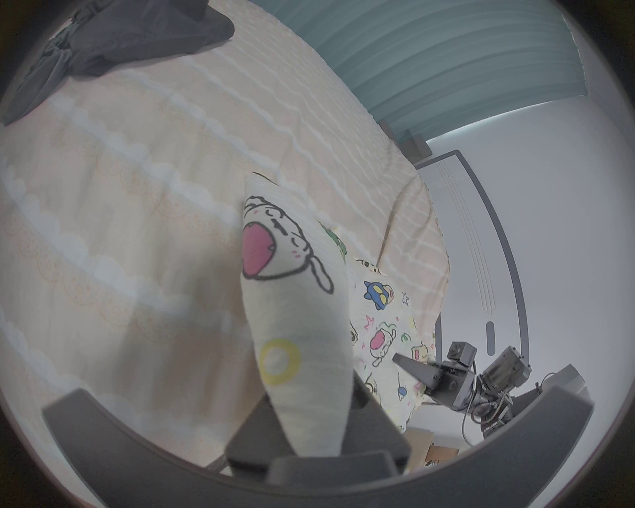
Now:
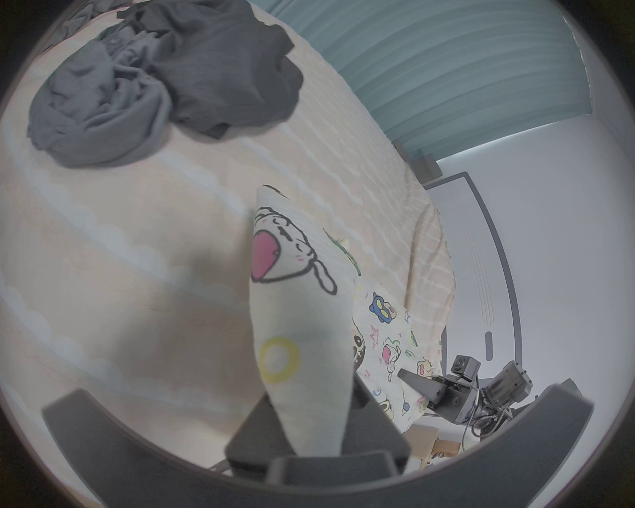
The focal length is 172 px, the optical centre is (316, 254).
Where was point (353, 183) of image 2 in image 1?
[284, 116]
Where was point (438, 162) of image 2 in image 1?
[427, 142]
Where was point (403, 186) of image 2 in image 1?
[383, 155]
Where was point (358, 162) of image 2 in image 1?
[303, 105]
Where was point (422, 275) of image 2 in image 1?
[406, 251]
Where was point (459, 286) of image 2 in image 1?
[454, 270]
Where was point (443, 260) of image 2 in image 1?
[432, 236]
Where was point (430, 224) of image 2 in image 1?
[416, 196]
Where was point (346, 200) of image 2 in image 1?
[261, 125]
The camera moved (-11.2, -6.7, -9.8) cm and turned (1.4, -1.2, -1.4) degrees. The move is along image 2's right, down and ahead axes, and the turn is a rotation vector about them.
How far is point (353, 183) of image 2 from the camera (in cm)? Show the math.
In image 1: (284, 116)
Lens distortion: too large to triangulate
Depth ≈ 32.1 cm
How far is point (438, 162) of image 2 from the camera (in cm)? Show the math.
In image 1: (427, 142)
Lens distortion: too large to triangulate
Depth ≈ 129.0 cm
